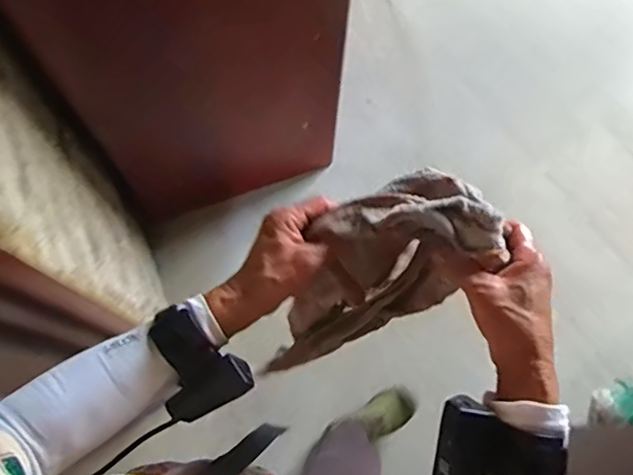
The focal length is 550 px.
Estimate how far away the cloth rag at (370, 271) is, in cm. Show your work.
Edges: (262, 369), (510, 257)
Actual span: about 26.1 cm
Span in pixels = sqrt((510 - 262)^2 + (369 - 257)^2) = 272 px
Depth = focal length * actual span / span in pixels = 550 * 26.1 / 272 = 52.8 cm
